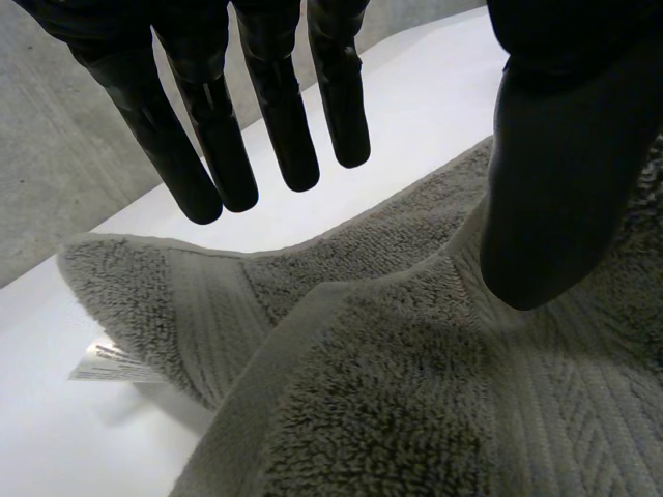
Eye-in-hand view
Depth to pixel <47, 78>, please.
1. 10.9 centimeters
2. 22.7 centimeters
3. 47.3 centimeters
3
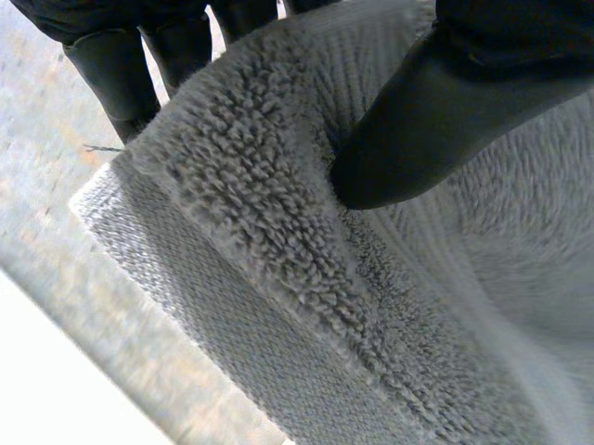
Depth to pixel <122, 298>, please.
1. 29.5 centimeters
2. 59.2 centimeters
2
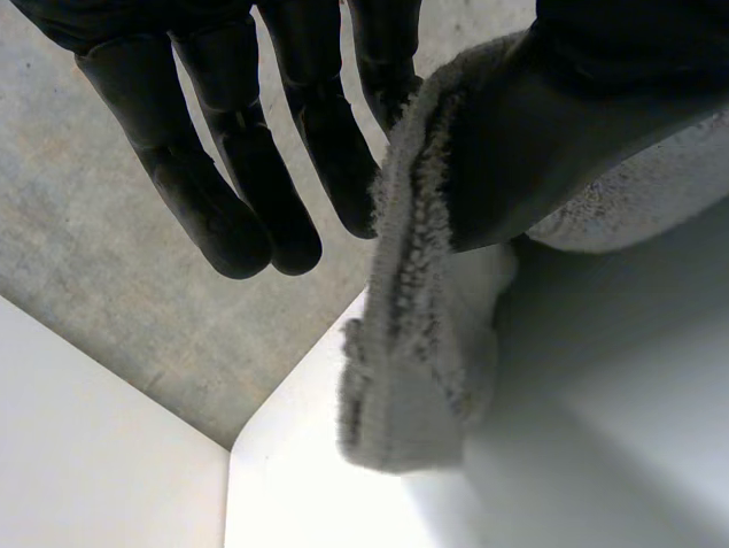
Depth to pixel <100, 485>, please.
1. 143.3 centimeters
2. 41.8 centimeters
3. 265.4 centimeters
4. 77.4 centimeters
2
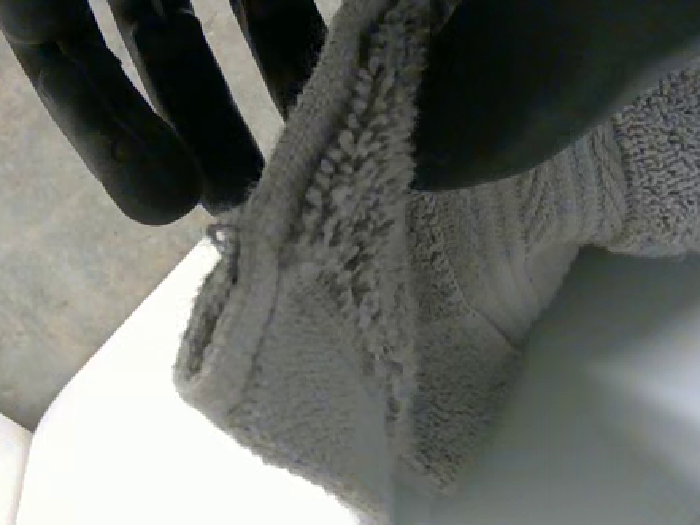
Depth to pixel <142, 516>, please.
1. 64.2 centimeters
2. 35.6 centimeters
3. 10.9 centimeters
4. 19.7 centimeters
2
